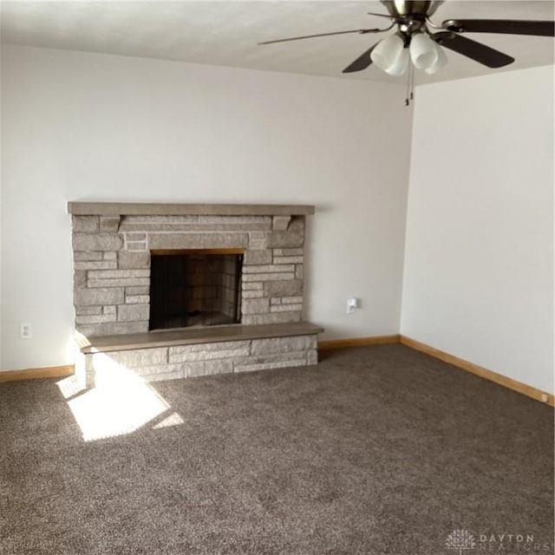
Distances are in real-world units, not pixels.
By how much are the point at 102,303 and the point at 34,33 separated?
5.72ft

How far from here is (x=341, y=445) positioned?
339cm

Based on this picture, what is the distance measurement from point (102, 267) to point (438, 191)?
8.85ft

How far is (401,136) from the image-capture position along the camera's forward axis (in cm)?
524

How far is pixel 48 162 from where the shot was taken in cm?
410

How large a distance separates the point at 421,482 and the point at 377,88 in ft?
10.7

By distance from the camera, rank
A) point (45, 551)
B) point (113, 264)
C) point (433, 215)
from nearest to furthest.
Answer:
point (45, 551)
point (113, 264)
point (433, 215)

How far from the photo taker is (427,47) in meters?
2.29

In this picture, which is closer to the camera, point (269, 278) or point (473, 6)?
point (473, 6)

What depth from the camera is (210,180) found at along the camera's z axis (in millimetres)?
4586

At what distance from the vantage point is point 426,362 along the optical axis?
4965 millimetres

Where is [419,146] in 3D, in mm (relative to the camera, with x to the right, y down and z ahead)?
(1192, -1097, 5230)

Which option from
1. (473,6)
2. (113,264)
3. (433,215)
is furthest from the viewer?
(433,215)

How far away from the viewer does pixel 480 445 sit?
137 inches

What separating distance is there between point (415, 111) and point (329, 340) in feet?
6.75

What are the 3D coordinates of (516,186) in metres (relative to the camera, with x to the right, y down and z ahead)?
(1.66, -0.63, 4.31)

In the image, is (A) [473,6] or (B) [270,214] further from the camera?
(B) [270,214]

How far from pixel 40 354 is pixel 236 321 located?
1.43 meters

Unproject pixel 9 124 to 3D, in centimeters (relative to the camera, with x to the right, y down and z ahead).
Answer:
(-171, -97, 396)

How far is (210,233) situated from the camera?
453 cm

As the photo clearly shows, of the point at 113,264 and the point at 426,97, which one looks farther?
the point at 426,97

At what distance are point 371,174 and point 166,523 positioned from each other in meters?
3.43

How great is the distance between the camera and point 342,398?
161 inches
